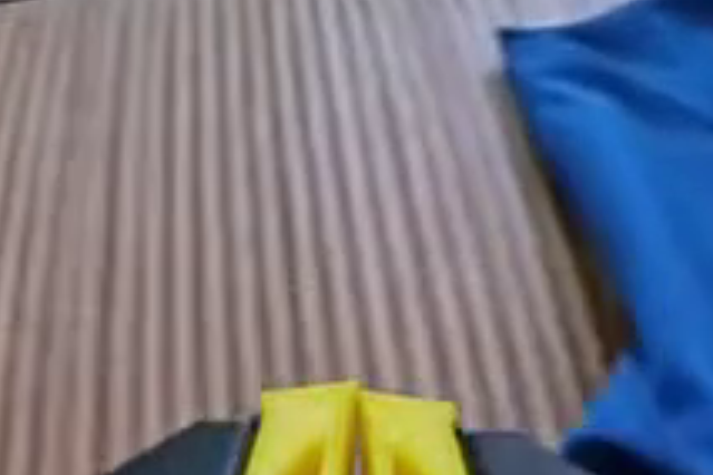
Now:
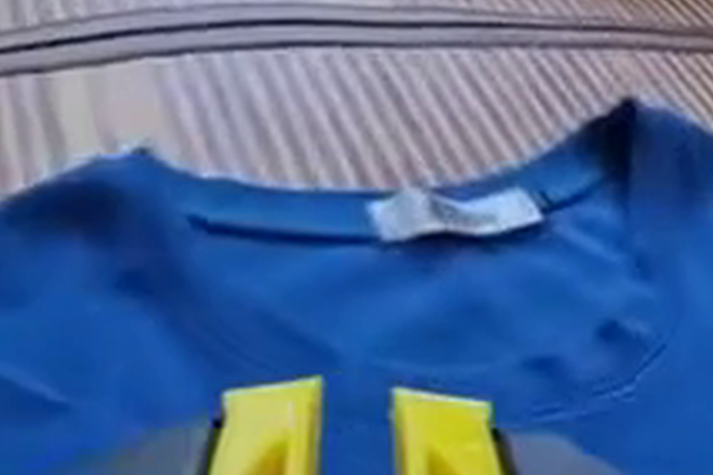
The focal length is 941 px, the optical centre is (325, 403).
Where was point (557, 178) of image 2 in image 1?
out of view
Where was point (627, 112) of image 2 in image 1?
out of view
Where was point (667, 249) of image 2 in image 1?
out of view
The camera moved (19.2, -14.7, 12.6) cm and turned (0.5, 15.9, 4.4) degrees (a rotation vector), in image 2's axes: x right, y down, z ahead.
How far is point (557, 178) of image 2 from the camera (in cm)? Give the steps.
Same point in image 1: out of view, so can't triangulate
Depth ≈ 49.3 cm
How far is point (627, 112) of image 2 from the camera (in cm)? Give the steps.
Same point in image 1: out of view, so can't triangulate
Depth ≈ 50.4 cm
